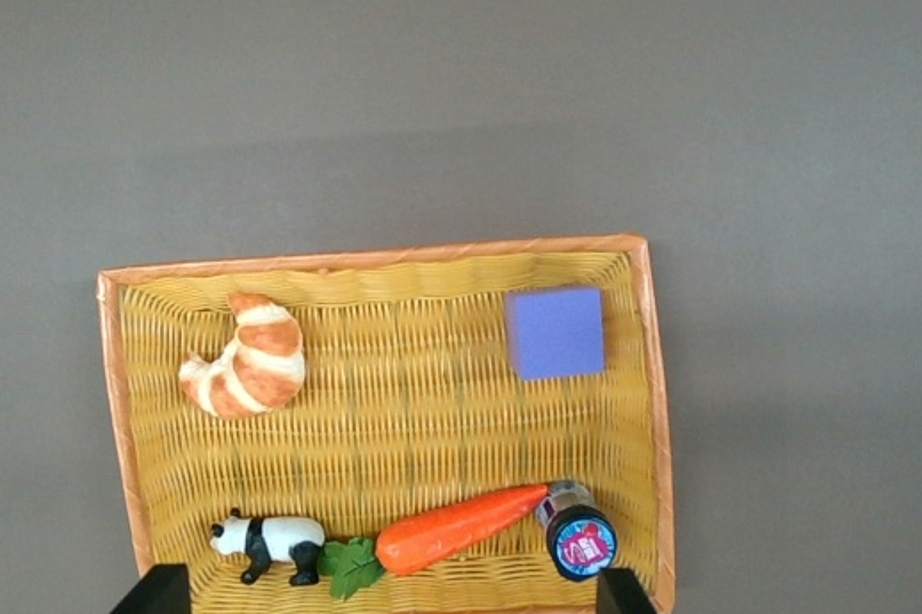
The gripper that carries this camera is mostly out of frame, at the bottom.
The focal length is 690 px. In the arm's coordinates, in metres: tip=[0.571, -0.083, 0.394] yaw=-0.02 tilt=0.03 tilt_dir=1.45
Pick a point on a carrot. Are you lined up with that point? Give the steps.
Carrot: at (420, 540)
Where the gripper would land: (423, 397)
Offset right in the image ≈ -0.004 m
Offset up in the image ≈ -0.108 m
Image right, in the arm's axes = (cos(yaw), sin(yaw)) = (cos(-0.02), sin(-0.02)) = (1.000, -0.020)
Image up, in the arm's axes = (-sin(yaw), cos(yaw)) = (0.020, 1.000)
Move = offset right × image right + offset up × image up = -0.004 × (1.000, -0.020) + (-0.108) × (0.020, 1.000) = (-0.006, -0.108) m
Goal = tip + move = (0.571, -0.083) + (-0.006, -0.108) = (0.565, -0.191) m
Length of the move = √((-0.006)² + (-0.108)²) = 0.108 m
Lined up (within 0.02 m)? 0.108 ≥ 0.02, so no
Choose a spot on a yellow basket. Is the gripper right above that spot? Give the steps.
Yellow basket: at (413, 419)
Where the gripper would land: (423, 397)
Offset right in the image ≈ -0.009 m
Offset up in the image ≈ -0.017 m
Image right, in the arm's axes = (cos(yaw), sin(yaw)) = (cos(-0.02), sin(-0.02)) = (1.000, -0.020)
Image up, in the arm's axes = (-sin(yaw), cos(yaw)) = (0.020, 1.000)
Move = offset right × image right + offset up × image up = -0.009 × (1.000, -0.020) + (-0.017) × (0.020, 1.000) = (-0.009, -0.017) m
Goal = tip + move = (0.571, -0.083) + (-0.009, -0.017) = (0.562, -0.100) m
Length of the move = √((-0.009)² + (-0.017)²) = 0.019 m
Lined up (within 0.02 m)? 0.019 < 0.02, so yes
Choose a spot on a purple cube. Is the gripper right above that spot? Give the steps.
Purple cube: at (556, 326)
Where the gripper would land: (423, 397)
Offset right in the image ≈ 0.096 m
Offset up in the image ≈ 0.057 m
Image right, in the arm's axes = (cos(yaw), sin(yaw)) = (cos(-0.02), sin(-0.02)) = (1.000, -0.020)
Image up, in the arm's axes = (-sin(yaw), cos(yaw)) = (0.020, 1.000)
Move = offset right × image right + offset up × image up = 0.096 × (1.000, -0.020) + 0.057 × (0.020, 1.000) = (0.097, 0.055) m
Goal = tip + move = (0.571, -0.083) + (0.097, 0.055) = (0.668, -0.028) m
Length of the move = √(0.097² + 0.055²) = 0.112 m
Lined up (within 0.02 m)? 0.112 ≥ 0.02, so no
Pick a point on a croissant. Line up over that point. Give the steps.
Croissant: at (255, 376)
Where the gripper would land: (423, 397)
Offset right in the image ≈ -0.121 m
Offset up in the image ≈ 0.024 m
Image right, in the arm's axes = (cos(yaw), sin(yaw)) = (cos(-0.02), sin(-0.02)) = (1.000, -0.020)
Image up, in the arm's axes = (-sin(yaw), cos(yaw)) = (0.020, 1.000)
Move = offset right × image right + offset up × image up = -0.121 × (1.000, -0.020) + 0.024 × (0.020, 1.000) = (-0.121, 0.026) m
Goal = tip + move = (0.571, -0.083) + (-0.121, 0.026) = (0.450, -0.057) m
Length of the move = √((-0.121)² + 0.026²) = 0.124 m
Already lined up (within 0.02 m)? 0.124 ≥ 0.02, so no
